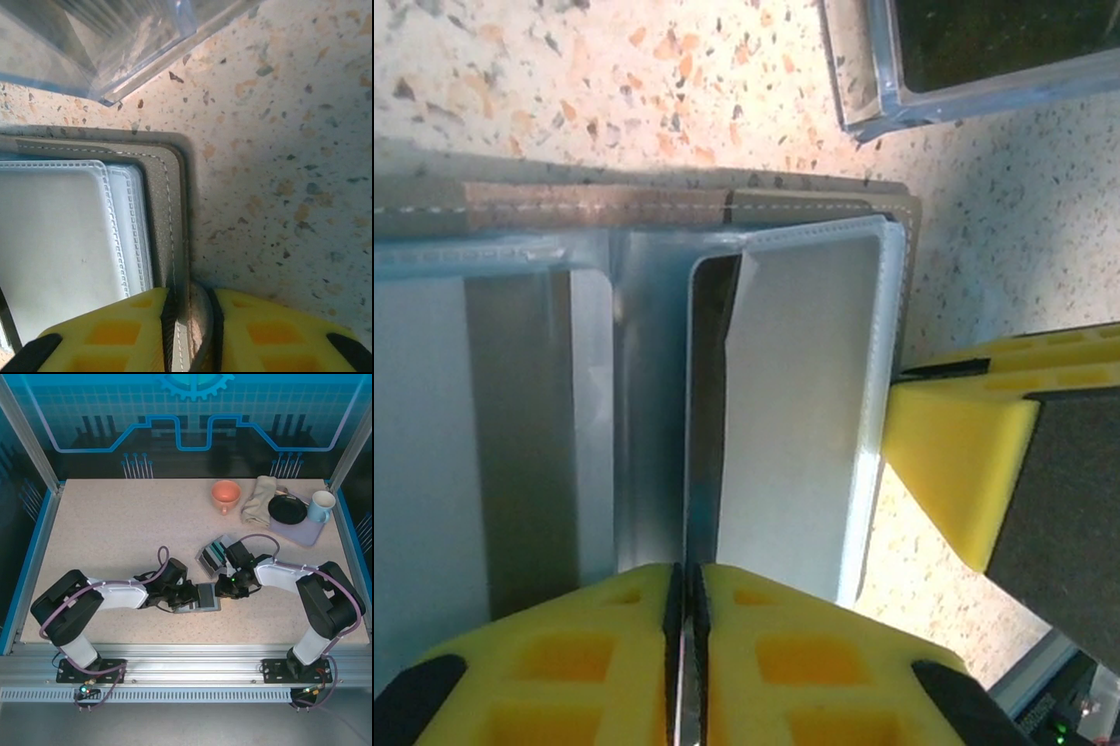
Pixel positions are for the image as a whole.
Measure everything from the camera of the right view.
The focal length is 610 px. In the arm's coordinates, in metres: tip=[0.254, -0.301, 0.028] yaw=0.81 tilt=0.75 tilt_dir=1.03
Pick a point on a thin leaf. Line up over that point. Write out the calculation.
Thin leaf: pixel (683, 405)
Spot straight below the gripper: (655, 570)
Offset right in the image ≈ 0.006 m
Offset up in the image ≈ 0.027 m
Image right, in the arm's axes = (cos(yaw), sin(yaw)) = (cos(0.81), sin(0.81)) = (0.689, 0.724)
Image up, in the arm's axes = (-sin(yaw), cos(yaw)) = (-0.724, 0.689)
Move = offset right · image right + offset up · image up = 0.006 · (0.689, 0.724) + 0.027 · (-0.724, 0.689) = (-0.015, 0.023) m
New position = tip + move = (0.254, -0.301) + (-0.015, 0.023) = (0.239, -0.278) m
Length of the move = √((-0.015)² + 0.023²) = 0.027 m
Lined up before the move (within 0.02 m)? 0.027 ≥ 0.02, so no
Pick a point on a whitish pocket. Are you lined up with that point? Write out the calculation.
Whitish pocket: pixel (797, 405)
Spot straight below the gripper: (655, 570)
Offset right in the image ≈ 0.033 m
Offset up in the image ≈ 0.020 m
Image right, in the arm's axes = (cos(yaw), sin(yaw)) = (cos(0.81), sin(0.81)) = (0.689, 0.724)
Image up, in the arm's axes = (-sin(yaw), cos(yaw)) = (-0.724, 0.689)
Move = offset right · image right + offset up · image up = 0.033 · (0.689, 0.724) + 0.020 · (-0.724, 0.689) = (0.008, 0.038) m
New position = tip + move = (0.254, -0.301) + (0.008, 0.038) = (0.262, -0.263) m
Length of the move = √(0.008² + 0.038²) = 0.039 m
Lined up (within 0.02 m)? 0.039 ≥ 0.02, so no
